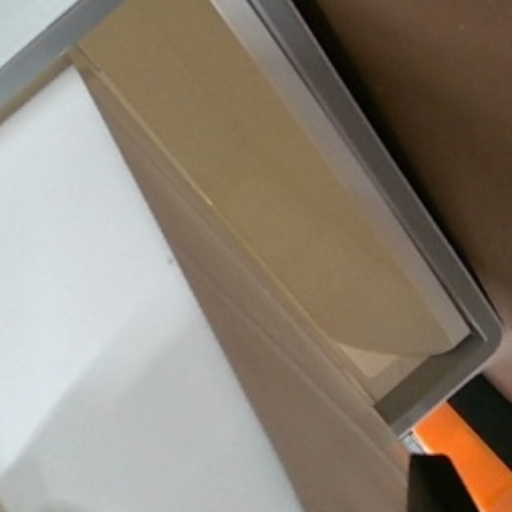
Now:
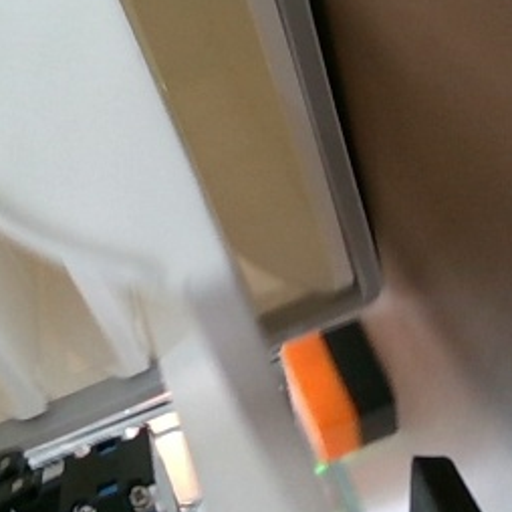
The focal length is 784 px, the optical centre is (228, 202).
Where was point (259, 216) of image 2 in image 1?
[344, 296]
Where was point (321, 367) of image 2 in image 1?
[459, 439]
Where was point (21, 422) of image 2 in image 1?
out of view
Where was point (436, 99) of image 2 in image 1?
[502, 95]
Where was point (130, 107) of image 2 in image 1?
moved
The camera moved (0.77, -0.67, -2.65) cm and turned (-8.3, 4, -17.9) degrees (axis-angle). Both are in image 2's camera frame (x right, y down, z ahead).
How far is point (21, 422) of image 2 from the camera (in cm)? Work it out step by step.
In image 1: out of view, so can't triangulate
Depth ~ 46.2 cm
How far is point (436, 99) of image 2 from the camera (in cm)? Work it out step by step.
In image 1: (502, 95)
Lens distortion: small
With the camera's turn undone = (502, 95) rotated by (8.3, -4, 17.9) degrees = (485, 64)
Disparity in x = 485 - 436 = 49 px
Pixels from centre = 485 - 228 = 257 px
Depth = (focal length * move right - pixels from centre * move ahead) / disparity = (784 * 0.77 - 257 * (-2.65)) / 49 = (603.68 - (-681.05)) / 49 = 1284.73 / 49 = 26.2 cm
